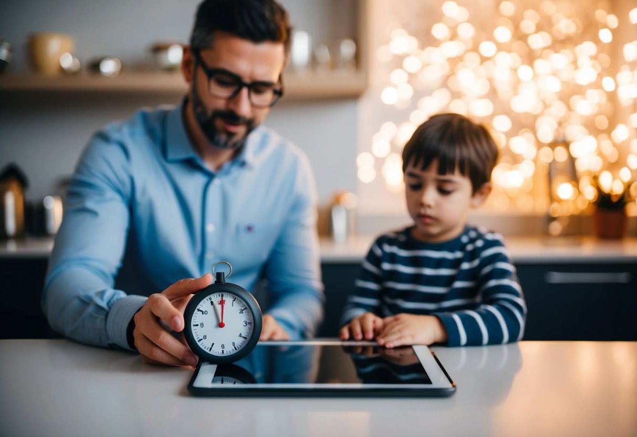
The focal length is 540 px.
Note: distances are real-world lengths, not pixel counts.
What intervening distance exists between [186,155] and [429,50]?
1766 mm

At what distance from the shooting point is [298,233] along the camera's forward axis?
5.52 feet

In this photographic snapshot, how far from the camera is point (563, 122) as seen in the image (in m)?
2.87

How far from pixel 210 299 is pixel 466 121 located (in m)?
0.87

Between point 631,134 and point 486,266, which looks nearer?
point 486,266

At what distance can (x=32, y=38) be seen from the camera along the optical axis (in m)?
2.52

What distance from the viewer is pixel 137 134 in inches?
62.5

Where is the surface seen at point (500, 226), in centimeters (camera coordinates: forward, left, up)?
(283, -95, -4)

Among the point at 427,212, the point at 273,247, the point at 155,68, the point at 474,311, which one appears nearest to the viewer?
the point at 474,311

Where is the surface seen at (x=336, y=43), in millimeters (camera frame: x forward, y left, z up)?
(2605, -86, 842)

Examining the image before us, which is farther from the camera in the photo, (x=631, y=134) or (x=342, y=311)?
(x=631, y=134)

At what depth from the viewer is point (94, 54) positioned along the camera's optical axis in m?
2.77

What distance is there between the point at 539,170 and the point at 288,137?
52.8 inches

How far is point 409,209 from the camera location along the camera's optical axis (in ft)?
4.39

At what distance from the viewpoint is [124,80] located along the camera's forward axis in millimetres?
2498

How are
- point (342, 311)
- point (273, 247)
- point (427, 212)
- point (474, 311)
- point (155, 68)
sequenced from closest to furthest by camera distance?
point (474, 311) < point (427, 212) < point (273, 247) < point (342, 311) < point (155, 68)

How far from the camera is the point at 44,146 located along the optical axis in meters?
2.80

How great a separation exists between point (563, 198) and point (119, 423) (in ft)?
8.51

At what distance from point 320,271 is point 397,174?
0.92 meters

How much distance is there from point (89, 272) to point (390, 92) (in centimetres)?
207

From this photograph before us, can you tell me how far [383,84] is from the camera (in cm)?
288

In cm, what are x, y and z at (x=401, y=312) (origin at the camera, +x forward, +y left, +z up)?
(138, -21, -24)

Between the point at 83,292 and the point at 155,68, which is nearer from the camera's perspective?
the point at 83,292
